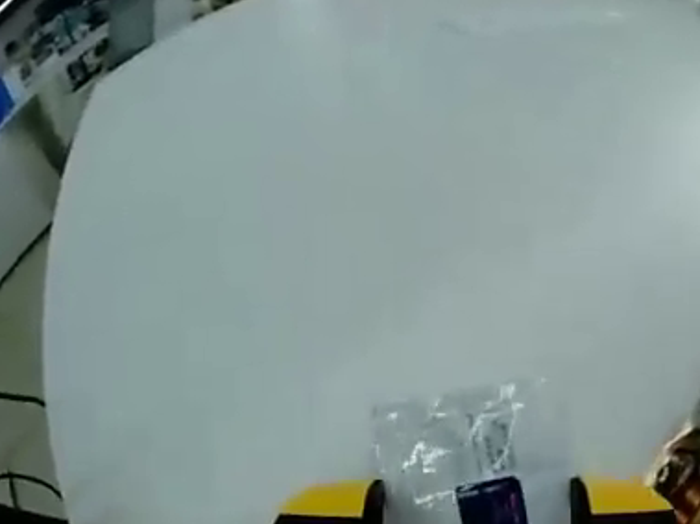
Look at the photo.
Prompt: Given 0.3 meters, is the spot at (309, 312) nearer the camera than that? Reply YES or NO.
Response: YES

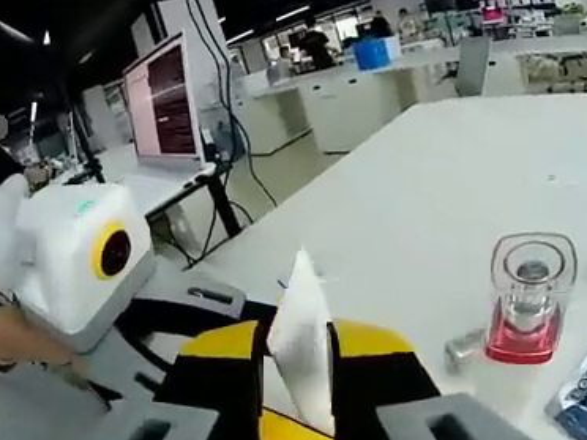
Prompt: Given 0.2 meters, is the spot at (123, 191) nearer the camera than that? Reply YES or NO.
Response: YES

